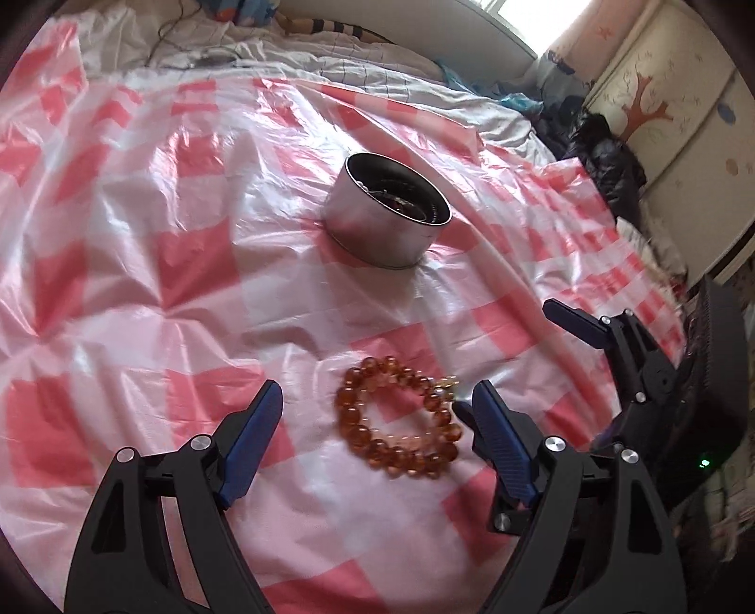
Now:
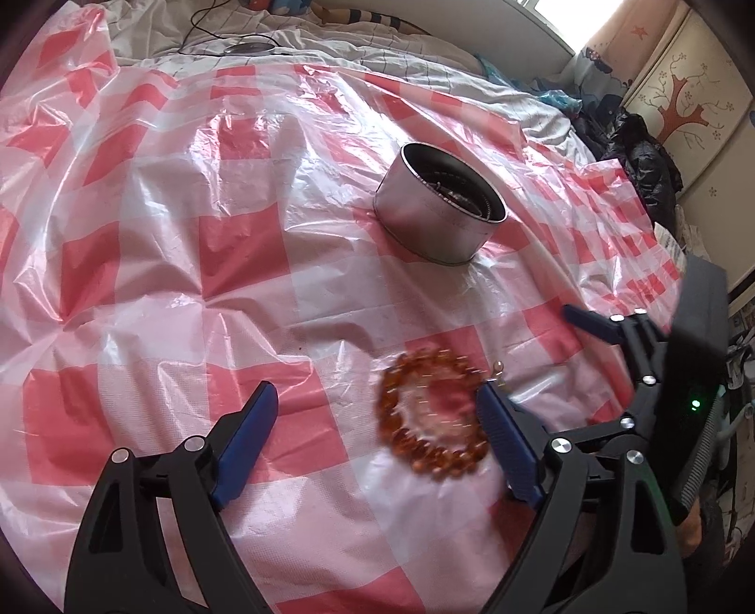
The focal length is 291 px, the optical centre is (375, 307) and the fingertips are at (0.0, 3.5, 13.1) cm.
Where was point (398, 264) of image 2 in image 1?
[343, 270]
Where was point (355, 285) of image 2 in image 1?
[301, 292]
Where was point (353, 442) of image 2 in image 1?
[300, 438]
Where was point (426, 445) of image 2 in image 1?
[381, 443]
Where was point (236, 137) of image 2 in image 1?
[193, 154]
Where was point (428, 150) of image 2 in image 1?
[375, 159]
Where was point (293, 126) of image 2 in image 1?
[247, 142]
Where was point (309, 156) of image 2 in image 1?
[260, 171]
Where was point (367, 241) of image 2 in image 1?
[313, 250]
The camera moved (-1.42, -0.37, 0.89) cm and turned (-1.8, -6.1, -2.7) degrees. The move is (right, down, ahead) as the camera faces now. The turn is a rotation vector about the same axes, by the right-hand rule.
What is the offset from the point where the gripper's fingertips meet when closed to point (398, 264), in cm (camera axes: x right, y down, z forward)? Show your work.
In image 1: (343, 270)
Lens distortion: small
Corrected for the turn = (343, 270) rotated by (1.8, 6.1, 2.7) degrees = (376, 260)
Disparity in x = 376 - 398 = -22 px
Pixels from centre = 376 - 375 = 1 px
Depth = (focal length * move right - pixels from centre * move ahead) / disparity = (291 * (-1.42) - 1 * 0.89) / (-22) = (-413.22 - 0.89) / (-22) = -414.11 / (-22) = 18.8 cm
Right of the camera = (x - centre x) * depth / focal length = (398 - 375) * 18.8 / 291 = 1.5 cm
Down from the camera = (y - centre y) * depth / focal length = (264 - 307) * 18.8 / 291 = -2.8 cm
Offset = (right, down, depth) - fingertips = (1.5, -2.8, 18.8) - (0.0, 3.5, 13.1) = (1.5, -6.3, 5.7) cm
Between the fingers? no
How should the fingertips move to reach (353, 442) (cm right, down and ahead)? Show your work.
In image 1: (300, 438)
Lens distortion: too large to triangulate
Depth ≈ 12.0 cm
Right of the camera ≈ -1.0 cm
Down from the camera ≈ 6.0 cm
Offset = (right, down, depth) - fingertips = (-1.0, 6.0, 12.0) - (0.0, 3.5, 13.1) = (-1.0, 2.5, -1.1) cm
Between the fingers? no
